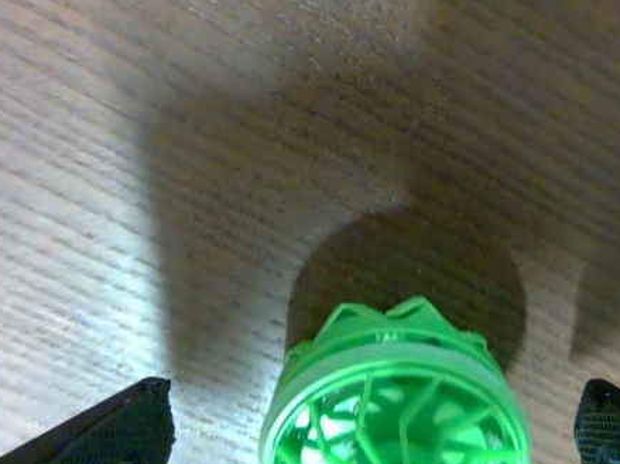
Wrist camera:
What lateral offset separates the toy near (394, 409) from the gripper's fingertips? 0.6 cm right.
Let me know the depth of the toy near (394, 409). 8.0 cm.
